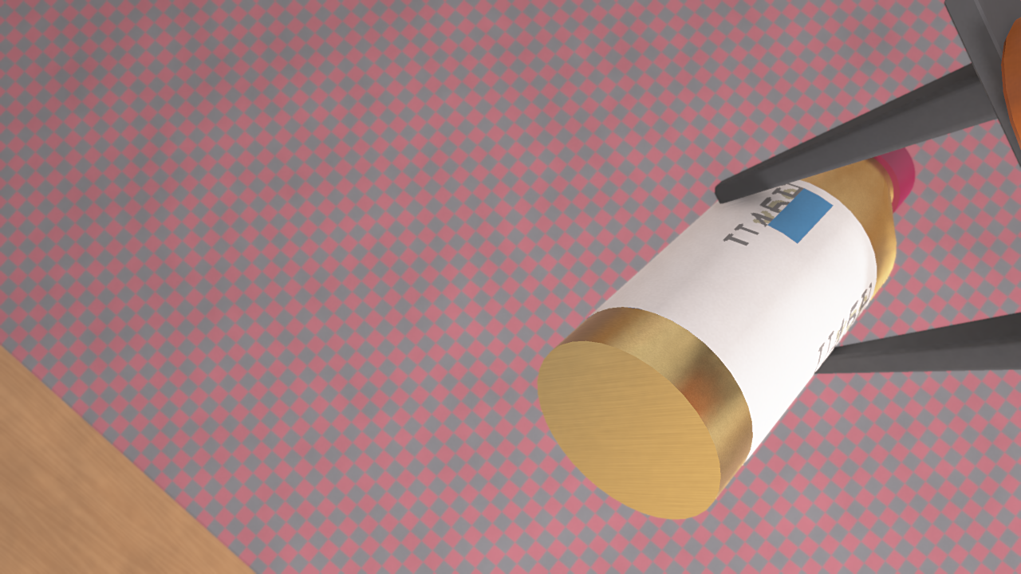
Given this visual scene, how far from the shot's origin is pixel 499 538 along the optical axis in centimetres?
56.0

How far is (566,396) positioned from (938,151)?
46.4 cm

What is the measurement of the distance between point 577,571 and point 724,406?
384 mm

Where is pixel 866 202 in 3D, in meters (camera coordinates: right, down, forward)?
(0.098, -0.023, 0.253)

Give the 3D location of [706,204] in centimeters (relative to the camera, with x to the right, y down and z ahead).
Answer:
(12.6, -5.3, 58.8)

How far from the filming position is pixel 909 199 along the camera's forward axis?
0.59m

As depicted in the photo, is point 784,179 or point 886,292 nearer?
point 784,179

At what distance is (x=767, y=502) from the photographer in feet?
1.84

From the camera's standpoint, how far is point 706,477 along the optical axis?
0.673 feet

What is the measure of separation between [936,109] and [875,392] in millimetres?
408

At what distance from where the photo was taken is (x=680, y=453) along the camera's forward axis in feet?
0.68

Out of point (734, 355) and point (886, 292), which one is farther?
point (886, 292)

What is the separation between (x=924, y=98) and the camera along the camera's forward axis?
19.8 cm

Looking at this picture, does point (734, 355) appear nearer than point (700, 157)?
Yes

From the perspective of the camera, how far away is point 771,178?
0.24 meters

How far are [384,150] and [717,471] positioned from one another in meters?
0.44

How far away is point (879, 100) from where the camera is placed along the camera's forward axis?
23.47 inches
